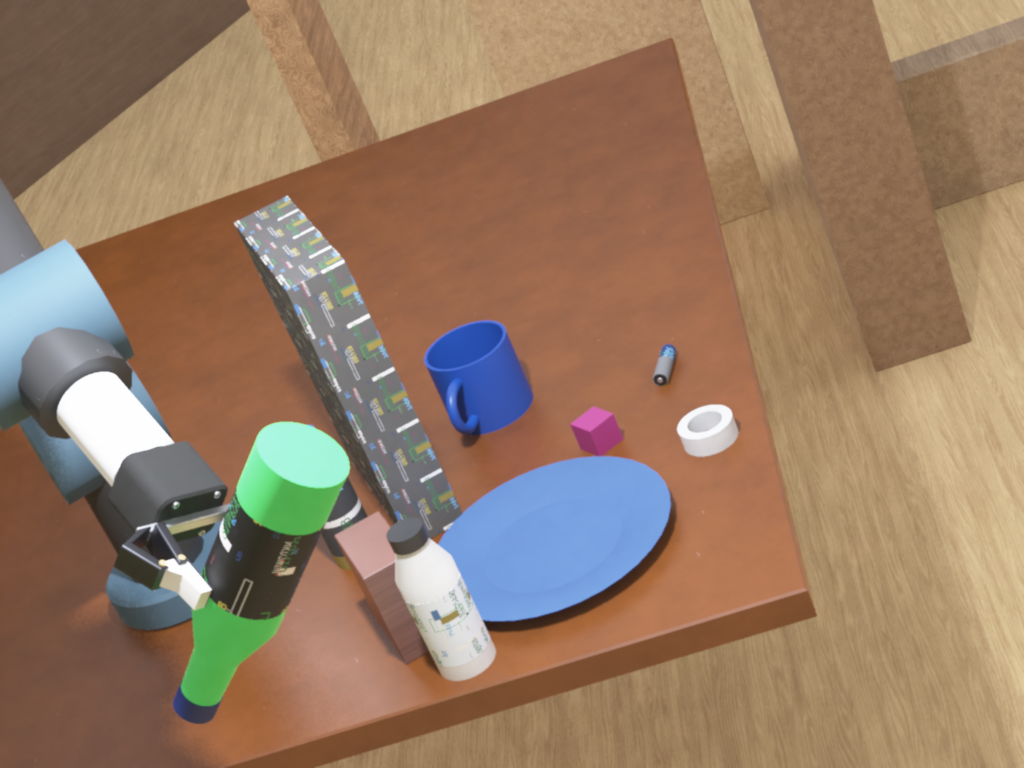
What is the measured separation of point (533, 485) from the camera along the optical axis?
67.99 inches

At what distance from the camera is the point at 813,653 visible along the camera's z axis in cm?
254.2

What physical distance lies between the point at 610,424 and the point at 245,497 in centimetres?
60.0

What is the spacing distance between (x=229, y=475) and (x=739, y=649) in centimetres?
90.2

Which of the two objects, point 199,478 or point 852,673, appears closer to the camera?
point 199,478

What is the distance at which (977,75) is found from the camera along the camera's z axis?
3.268 meters

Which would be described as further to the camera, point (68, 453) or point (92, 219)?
point (92, 219)

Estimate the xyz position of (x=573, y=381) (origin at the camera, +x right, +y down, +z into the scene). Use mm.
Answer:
(59, -2, 1878)

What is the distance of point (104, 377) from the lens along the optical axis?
1337mm

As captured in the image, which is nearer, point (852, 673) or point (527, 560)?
point (527, 560)

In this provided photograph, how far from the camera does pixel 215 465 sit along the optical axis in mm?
1999

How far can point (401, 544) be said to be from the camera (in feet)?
4.897

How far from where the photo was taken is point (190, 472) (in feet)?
4.254

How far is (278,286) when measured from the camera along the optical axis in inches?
65.17

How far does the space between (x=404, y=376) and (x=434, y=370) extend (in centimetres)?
18.1

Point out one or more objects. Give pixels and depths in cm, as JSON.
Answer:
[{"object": "bottle", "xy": [439, 602], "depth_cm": 151.0}, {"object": "box", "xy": [381, 583], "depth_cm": 155.6}]

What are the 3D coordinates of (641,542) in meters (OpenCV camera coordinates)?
(0.106, 0.129, 1.595)

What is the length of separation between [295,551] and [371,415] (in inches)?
18.22
